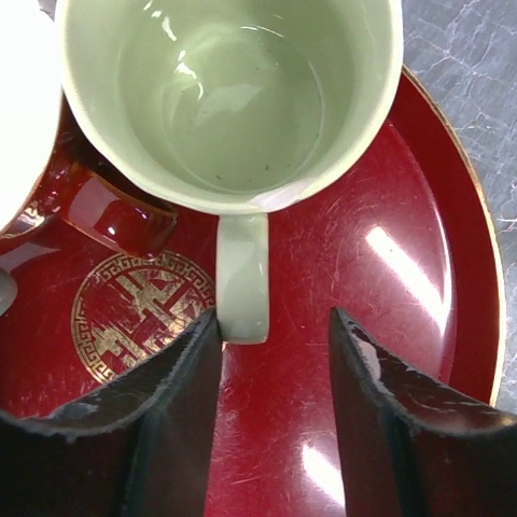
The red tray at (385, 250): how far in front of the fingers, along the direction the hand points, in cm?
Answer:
5.6 cm
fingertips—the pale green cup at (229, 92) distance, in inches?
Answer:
2.9 in
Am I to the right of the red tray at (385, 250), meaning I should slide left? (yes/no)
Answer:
No
